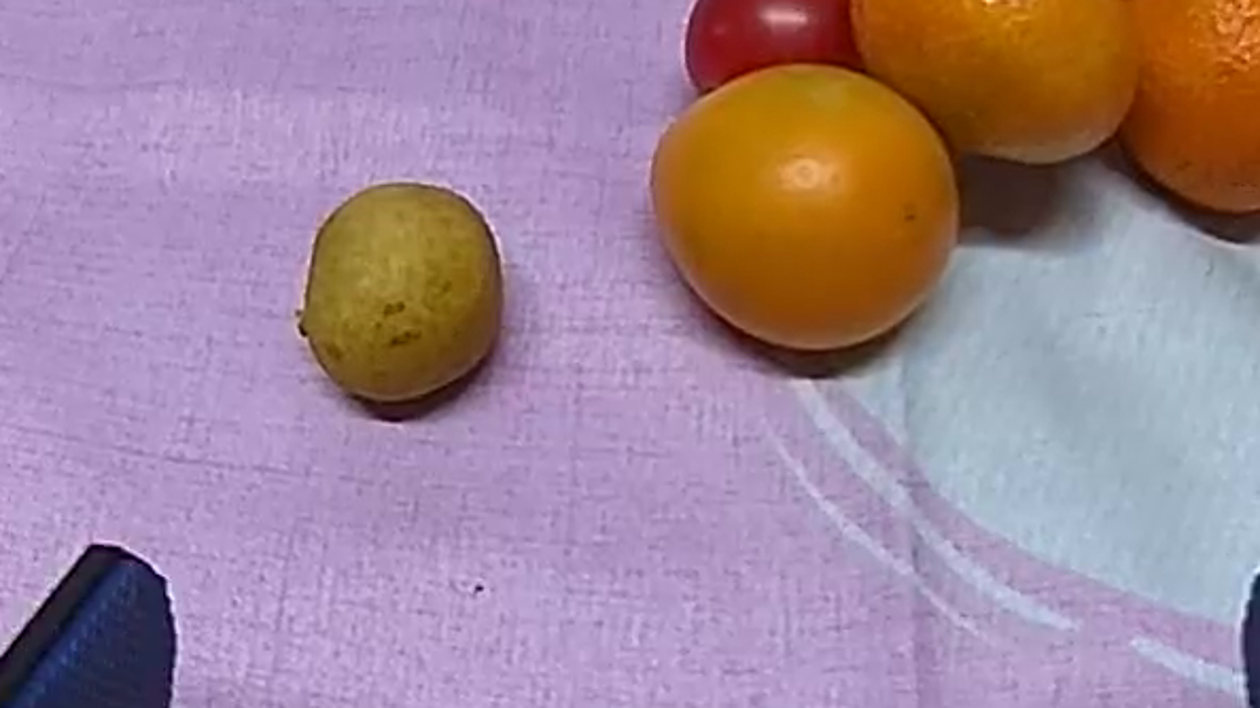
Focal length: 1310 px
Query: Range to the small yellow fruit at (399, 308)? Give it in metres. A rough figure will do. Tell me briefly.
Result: Along the camera's viewing axis, the small yellow fruit at (399, 308) is 0.16 metres out.
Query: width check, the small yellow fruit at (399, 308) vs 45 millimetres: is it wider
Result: No.
